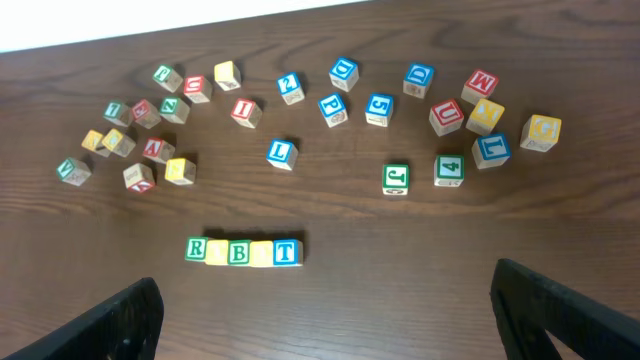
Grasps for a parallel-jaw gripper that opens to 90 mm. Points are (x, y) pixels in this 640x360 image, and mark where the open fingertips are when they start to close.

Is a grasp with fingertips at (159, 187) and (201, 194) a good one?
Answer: No

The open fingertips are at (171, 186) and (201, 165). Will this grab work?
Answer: Yes

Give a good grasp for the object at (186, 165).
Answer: [[179, 195], [193, 153]]

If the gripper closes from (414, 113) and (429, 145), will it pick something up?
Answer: No

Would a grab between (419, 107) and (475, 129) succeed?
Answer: No

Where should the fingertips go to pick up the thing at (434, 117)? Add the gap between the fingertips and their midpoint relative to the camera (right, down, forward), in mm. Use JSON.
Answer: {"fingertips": [[430, 138], [461, 105]], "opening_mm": 61, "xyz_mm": [168, -73, 420]}

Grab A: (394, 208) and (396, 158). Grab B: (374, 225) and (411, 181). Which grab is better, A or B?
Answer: A

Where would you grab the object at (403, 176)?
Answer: [[374, 182], [415, 183]]

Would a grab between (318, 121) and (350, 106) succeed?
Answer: Yes

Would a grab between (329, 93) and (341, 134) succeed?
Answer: Yes

